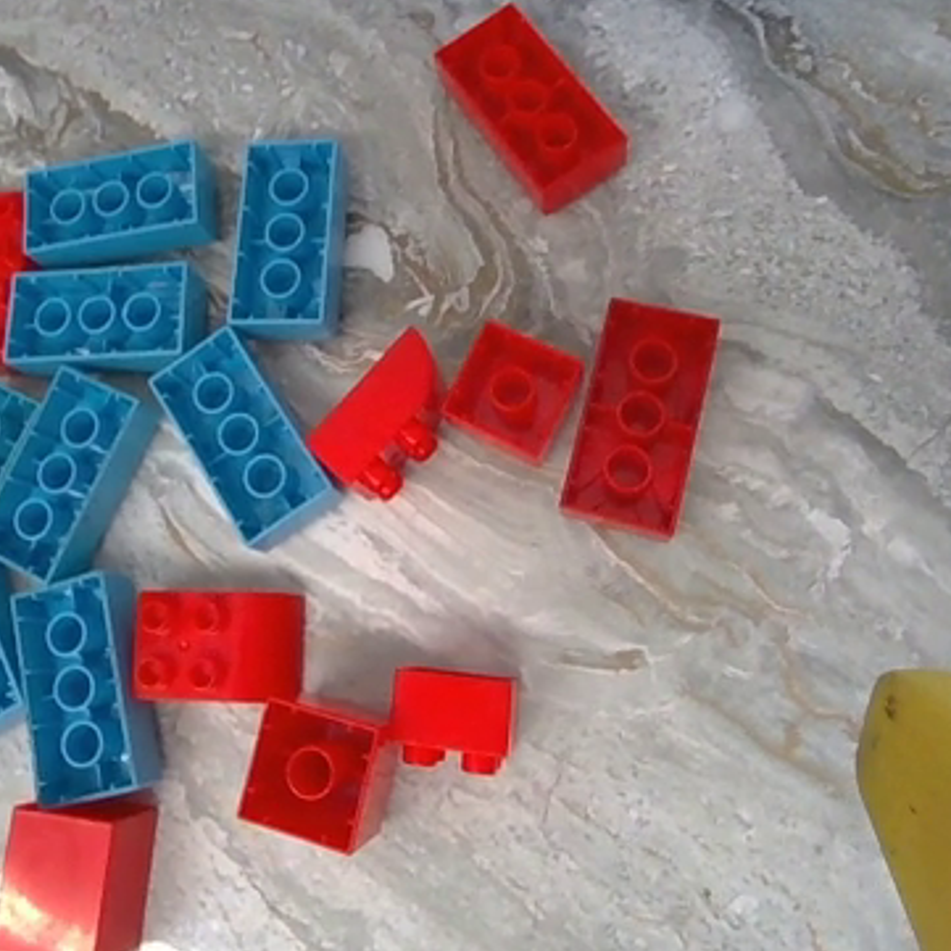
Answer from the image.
### Need the lone red brick at (533,106)'s length. Tell me briefly.
Best guess, 66 millimeters.

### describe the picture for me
Red and blue toy building bricks are scattered over a grey veined stone-like surface, with part of a yellow object at the right edge.

### Can I get the width of the lone red brick at (533,106)? Tell me briefly.
Maybe 36 millimeters.

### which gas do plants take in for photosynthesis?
Carbon dioxide

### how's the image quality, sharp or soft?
It's a bit soft and low in detail, but the objects are still easy to make out.

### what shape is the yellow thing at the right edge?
It has a blunt, rounded top and a slanted left side, and it's cut off by the frame.

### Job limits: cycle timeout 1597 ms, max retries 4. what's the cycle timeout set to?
1597 ms

